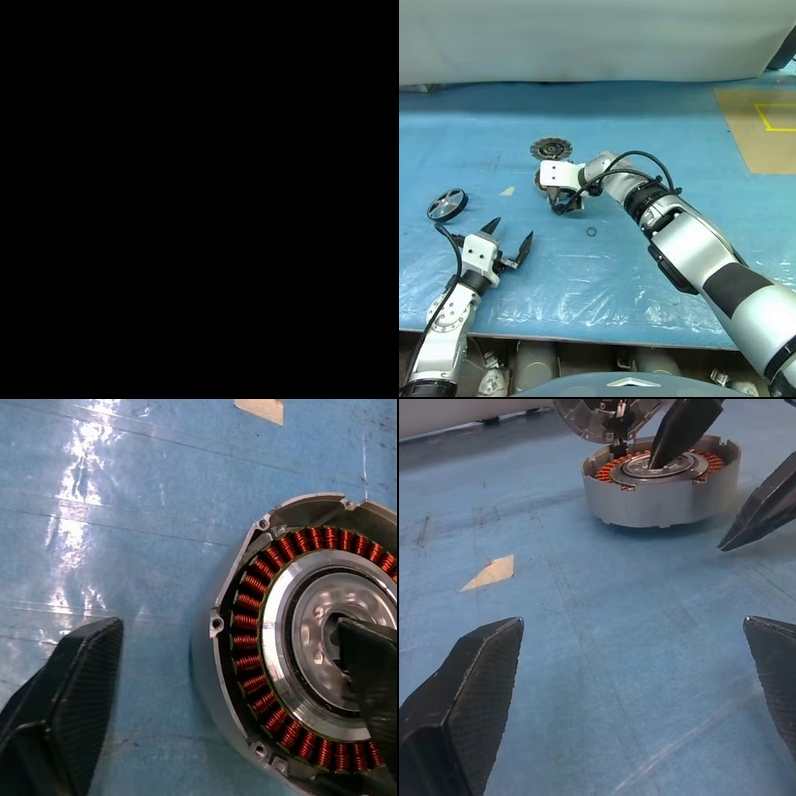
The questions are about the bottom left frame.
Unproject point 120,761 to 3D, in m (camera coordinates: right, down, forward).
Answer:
(-0.024, 0.051, 0.101)

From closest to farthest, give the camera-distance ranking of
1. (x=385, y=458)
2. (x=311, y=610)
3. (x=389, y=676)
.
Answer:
1. (x=389, y=676)
2. (x=311, y=610)
3. (x=385, y=458)

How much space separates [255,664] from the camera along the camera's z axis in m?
0.096

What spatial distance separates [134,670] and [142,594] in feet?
0.085

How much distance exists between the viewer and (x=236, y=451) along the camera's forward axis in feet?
0.447

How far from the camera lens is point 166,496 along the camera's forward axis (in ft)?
0.404

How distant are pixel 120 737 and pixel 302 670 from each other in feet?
0.196

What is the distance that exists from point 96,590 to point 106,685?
0.123 ft

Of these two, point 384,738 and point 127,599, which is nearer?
point 384,738

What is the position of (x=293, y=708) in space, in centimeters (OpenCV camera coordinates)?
(2.8, 3.2, 9.5)

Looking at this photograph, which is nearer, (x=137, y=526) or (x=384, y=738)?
(x=384, y=738)

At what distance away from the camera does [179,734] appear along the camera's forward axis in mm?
107

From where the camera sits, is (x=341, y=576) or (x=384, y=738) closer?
(x=384, y=738)

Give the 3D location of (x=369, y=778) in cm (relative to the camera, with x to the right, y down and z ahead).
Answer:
(4.9, 5.2, 9.4)

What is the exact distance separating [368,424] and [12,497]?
16.6 cm

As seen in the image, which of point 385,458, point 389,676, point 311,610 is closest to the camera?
point 389,676

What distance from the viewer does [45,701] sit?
60mm

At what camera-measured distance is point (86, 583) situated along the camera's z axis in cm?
10.9

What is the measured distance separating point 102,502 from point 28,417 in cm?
4.0

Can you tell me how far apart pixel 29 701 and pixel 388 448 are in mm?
189

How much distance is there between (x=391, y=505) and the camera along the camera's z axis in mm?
157

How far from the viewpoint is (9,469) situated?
109mm

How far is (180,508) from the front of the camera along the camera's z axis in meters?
0.124
